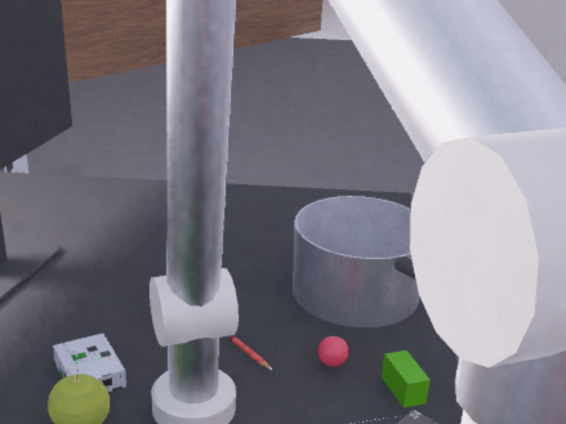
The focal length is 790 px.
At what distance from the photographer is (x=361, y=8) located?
0.350 m

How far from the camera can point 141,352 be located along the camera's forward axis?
1.050 metres

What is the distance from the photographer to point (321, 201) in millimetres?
1236

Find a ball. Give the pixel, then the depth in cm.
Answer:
(333, 351), 102.2 cm

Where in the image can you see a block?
[405,379]

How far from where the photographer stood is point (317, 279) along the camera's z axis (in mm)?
1122

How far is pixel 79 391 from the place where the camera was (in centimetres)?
87.6

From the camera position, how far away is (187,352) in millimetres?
876
